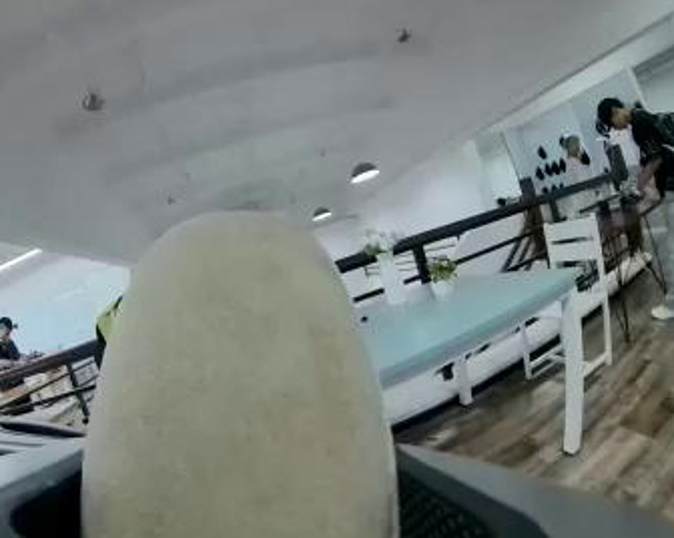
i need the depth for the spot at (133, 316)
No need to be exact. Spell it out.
Seventy-nine millimetres
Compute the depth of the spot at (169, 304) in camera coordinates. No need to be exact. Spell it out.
Eighty-one millimetres
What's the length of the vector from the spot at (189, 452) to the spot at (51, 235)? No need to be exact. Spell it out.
Four thousand twenty-three millimetres
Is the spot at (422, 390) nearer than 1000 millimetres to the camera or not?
No
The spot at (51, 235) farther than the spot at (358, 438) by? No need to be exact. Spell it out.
Two thousand four hundred three millimetres
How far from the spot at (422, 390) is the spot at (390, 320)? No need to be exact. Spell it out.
One thousand forty-five millimetres
